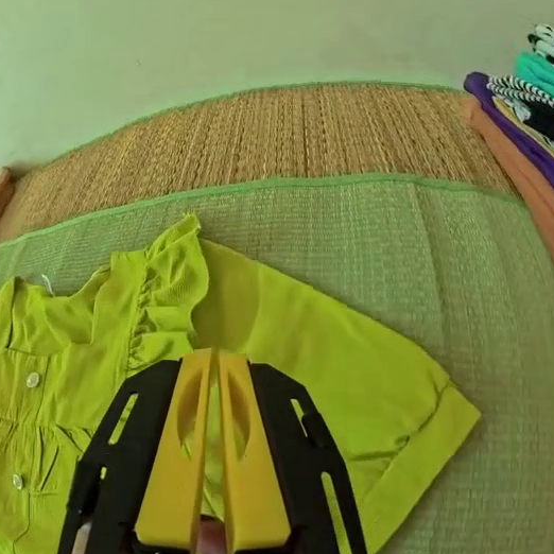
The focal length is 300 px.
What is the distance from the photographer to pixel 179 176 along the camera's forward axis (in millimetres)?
508

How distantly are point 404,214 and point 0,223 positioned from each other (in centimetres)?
102.9

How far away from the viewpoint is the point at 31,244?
53.3 cm

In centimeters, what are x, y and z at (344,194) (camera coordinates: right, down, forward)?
(9.2, -11.3, 40.9)

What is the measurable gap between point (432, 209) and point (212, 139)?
39.5 centimetres

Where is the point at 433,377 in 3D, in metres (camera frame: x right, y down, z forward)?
(0.145, 0.080, 0.244)

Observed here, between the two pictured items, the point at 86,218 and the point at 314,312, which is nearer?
the point at 314,312

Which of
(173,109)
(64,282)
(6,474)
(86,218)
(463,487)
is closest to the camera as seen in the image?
(463,487)

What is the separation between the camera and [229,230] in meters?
0.408

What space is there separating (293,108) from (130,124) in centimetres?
42.8

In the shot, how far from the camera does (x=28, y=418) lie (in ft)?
0.979

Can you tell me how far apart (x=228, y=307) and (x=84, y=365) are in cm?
21.6

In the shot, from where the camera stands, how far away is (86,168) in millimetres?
638

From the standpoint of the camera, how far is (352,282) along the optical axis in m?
0.333

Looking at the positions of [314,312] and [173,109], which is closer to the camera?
[314,312]

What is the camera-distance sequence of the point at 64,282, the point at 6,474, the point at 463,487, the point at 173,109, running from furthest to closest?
the point at 173,109 > the point at 64,282 > the point at 6,474 > the point at 463,487

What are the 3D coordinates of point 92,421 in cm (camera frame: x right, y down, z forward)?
(-22.0, 16.5, 28.0)

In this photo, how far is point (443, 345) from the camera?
0.275 meters

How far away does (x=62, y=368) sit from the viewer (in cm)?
33.4

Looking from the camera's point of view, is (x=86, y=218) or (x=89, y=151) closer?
(x=86, y=218)

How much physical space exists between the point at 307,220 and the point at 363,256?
9.0 cm

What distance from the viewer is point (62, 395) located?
0.310m

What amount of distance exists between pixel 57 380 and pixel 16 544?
264 millimetres
